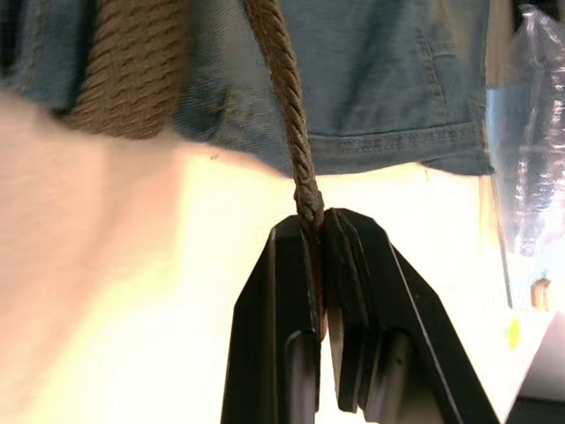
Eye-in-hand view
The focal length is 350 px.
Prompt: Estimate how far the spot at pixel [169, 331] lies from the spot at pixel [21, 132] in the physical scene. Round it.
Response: Roughly 10cm.

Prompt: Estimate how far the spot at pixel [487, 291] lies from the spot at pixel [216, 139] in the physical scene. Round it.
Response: Roughly 47cm.

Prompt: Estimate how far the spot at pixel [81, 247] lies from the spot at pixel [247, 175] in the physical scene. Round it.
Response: Roughly 9cm.

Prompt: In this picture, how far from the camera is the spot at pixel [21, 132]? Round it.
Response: Approximately 12cm.

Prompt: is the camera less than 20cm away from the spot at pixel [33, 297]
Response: yes

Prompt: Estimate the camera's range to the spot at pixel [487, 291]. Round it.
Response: Estimated at 48cm.

